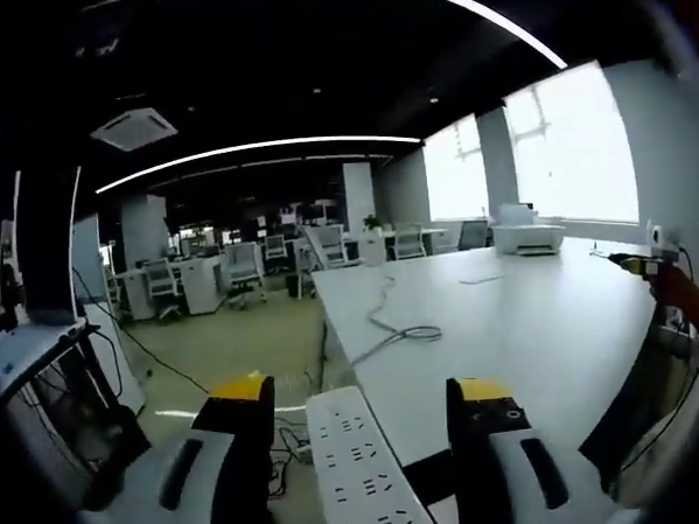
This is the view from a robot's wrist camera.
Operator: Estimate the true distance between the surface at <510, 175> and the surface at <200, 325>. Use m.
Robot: Roughly 4.50 m
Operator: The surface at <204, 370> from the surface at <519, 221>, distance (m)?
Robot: Roughly 2.56 m
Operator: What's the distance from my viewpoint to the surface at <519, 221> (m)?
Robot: Roughly 1.30 m
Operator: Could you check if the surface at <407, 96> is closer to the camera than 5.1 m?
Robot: Yes
